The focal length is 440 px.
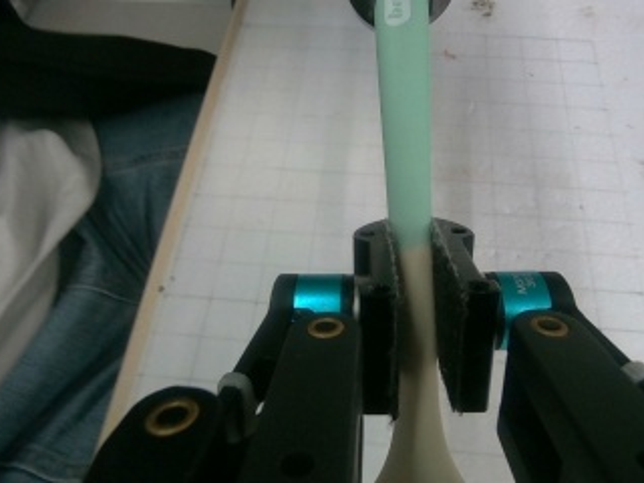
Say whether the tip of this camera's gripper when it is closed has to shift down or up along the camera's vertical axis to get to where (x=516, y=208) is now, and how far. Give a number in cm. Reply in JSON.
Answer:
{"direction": "up", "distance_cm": 2.4}

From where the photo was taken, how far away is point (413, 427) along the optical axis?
9.2 centimetres

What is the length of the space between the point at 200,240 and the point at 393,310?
181 mm

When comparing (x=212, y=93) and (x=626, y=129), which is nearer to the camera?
(x=626, y=129)

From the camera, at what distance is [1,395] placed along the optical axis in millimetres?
273

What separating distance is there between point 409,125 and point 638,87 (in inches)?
9.91

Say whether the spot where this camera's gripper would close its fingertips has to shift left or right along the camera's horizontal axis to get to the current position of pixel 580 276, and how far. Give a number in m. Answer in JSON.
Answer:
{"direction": "right", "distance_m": 0.110}

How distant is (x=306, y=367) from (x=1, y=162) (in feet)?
1.109

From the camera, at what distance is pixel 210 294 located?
22.6cm

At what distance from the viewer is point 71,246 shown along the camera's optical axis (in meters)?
0.311

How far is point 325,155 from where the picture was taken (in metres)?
0.256

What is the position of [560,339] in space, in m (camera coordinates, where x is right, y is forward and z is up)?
(0.036, 0.063, -0.015)

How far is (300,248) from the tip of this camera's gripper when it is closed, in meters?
0.124

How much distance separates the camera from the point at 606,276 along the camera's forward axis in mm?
206

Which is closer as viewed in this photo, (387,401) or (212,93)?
(387,401)

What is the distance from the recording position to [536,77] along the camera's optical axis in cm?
26.5

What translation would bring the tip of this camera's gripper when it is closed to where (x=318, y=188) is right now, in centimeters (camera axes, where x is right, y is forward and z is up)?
(-2.1, 13.6, 3.6)

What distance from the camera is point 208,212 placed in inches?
9.76

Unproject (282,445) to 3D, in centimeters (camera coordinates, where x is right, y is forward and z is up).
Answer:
(-0.4, 4.9, -2.3)

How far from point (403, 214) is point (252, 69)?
23.1 centimetres

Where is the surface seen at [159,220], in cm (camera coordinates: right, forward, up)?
(-12.1, 34.4, 1.6)

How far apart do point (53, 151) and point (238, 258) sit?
0.180 metres

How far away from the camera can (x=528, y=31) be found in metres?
0.283

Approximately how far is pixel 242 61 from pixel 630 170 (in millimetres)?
249

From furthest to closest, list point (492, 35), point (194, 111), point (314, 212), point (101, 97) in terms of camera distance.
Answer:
point (194, 111), point (101, 97), point (492, 35), point (314, 212)

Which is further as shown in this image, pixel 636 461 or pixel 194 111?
pixel 194 111

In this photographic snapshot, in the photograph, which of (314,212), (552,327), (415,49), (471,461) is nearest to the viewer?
(552,327)
